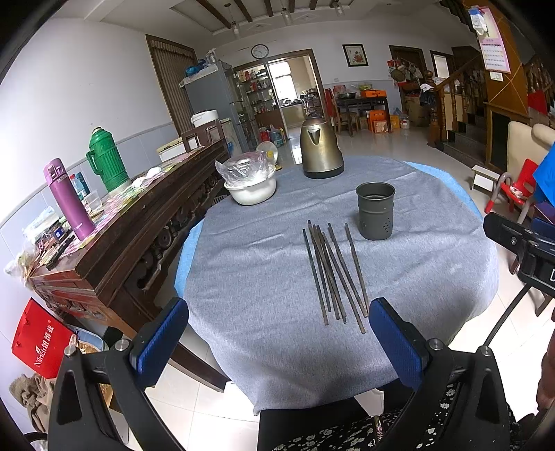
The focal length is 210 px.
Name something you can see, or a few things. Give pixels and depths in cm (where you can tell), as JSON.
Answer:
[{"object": "brass kettle", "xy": [320, 147], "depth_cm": 66.8}, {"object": "purple flask", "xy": [68, 200]}, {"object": "dark grey perforated holder cup", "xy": [375, 211], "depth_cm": 37.0}, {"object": "grey tablecloth", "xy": [260, 278], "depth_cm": 42.0}, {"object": "wooden sideboard", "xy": [121, 222], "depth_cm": 39.5}]

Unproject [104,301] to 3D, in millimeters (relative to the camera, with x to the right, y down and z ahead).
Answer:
(-350, 127, 314)

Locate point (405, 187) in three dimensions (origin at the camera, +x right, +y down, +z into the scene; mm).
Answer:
(384, -151, 541)

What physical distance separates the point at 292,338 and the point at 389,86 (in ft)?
17.331

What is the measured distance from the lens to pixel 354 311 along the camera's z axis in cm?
29.9

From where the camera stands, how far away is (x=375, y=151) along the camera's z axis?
8.508 feet

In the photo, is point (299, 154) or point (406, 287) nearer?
point (406, 287)

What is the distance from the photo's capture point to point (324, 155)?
0.680 m

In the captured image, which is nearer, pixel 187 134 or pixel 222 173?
pixel 222 173

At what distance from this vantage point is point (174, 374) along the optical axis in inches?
33.32

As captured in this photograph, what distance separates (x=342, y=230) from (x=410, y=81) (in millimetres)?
5359

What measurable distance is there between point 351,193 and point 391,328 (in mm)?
563

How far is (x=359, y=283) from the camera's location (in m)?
0.343

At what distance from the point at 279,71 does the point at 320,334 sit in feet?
16.685

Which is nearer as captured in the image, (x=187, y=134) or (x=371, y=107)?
(x=187, y=134)

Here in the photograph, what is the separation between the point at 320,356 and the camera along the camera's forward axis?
0.262 meters

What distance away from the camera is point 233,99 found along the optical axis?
101.95 inches

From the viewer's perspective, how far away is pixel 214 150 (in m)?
0.921
